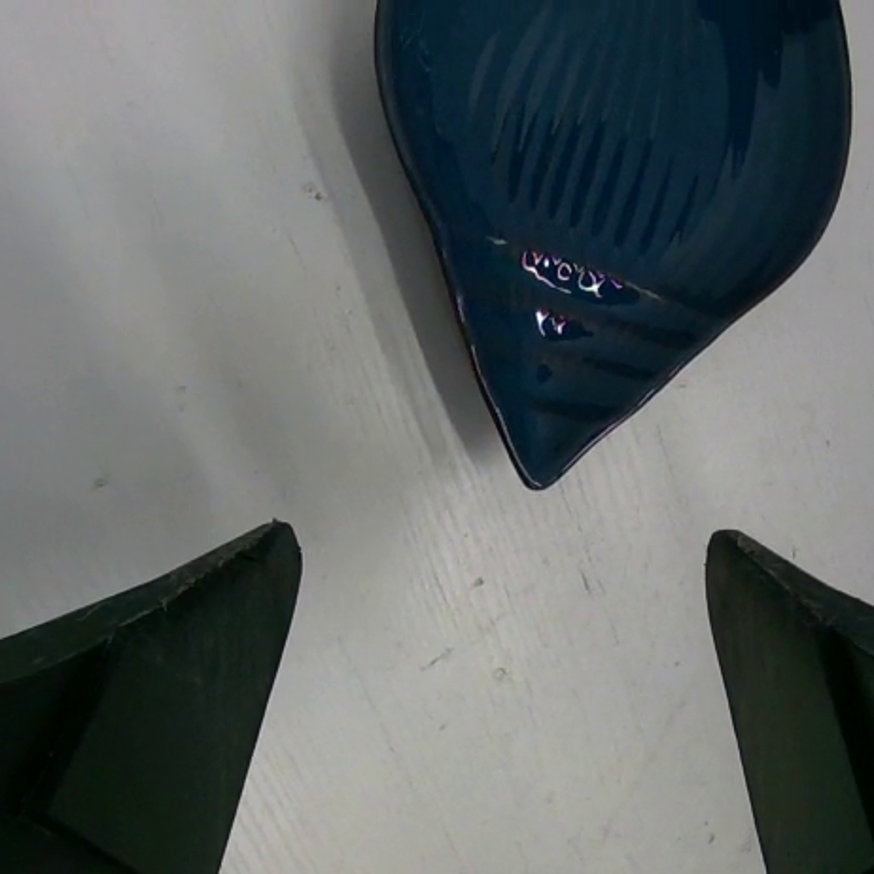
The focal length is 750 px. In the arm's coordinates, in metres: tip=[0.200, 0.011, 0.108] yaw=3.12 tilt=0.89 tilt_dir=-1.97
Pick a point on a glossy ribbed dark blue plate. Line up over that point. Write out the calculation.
Glossy ribbed dark blue plate: pixel (625, 165)
Spot straight below the gripper: (385, 490)
Error right in the picture ~ 0.076 m
Error up in the picture ~ 0.105 m
Picture right, in the arm's axes = (cos(yaw), sin(yaw)) = (cos(3.12), sin(3.12)) = (-1.000, 0.022)
Picture up, in the arm's axes = (-sin(yaw), cos(yaw)) = (-0.022, -1.000)
Move = error right * picture right + error up * picture up = 0.076 * (-1.000, 0.022) + 0.105 * (-0.022, -1.000) = (-0.078, -0.103) m
Target = tip + move = (0.200, 0.011) + (-0.078, -0.103) = (0.122, -0.092) m
Length of the move = sqrt((-0.078)**2 + (-0.103)**2) = 0.129 m
Lined up before moving (within 0.02 m)? 0.129 >= 0.02, so no
